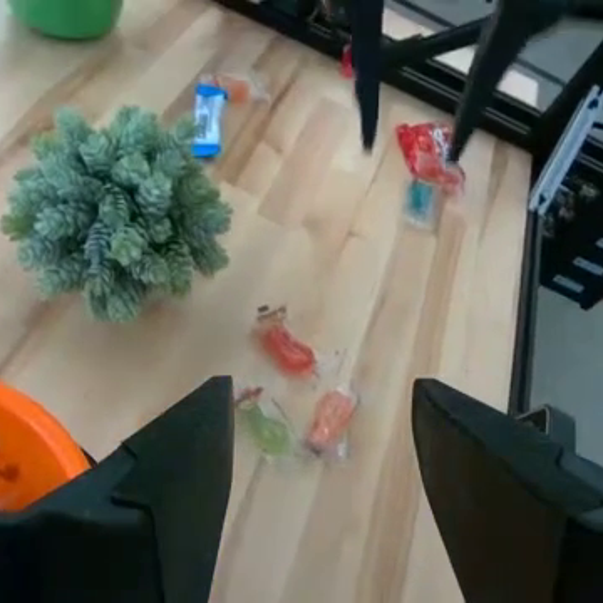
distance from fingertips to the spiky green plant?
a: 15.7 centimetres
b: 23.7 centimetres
b
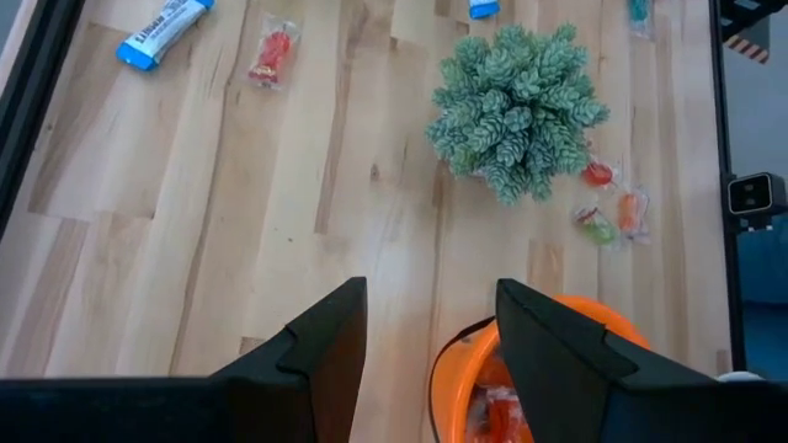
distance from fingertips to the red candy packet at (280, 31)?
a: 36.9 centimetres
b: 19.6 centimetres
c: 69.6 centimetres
a
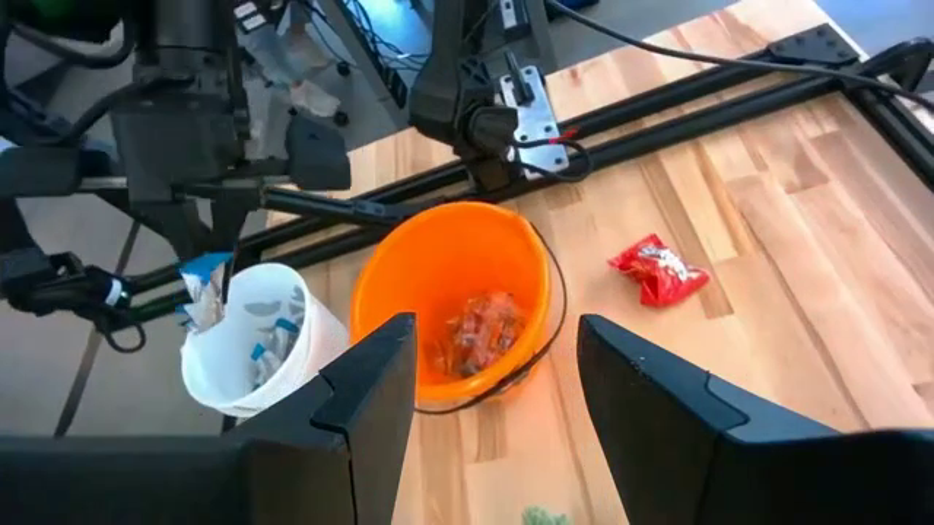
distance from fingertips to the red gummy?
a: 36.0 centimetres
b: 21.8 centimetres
a
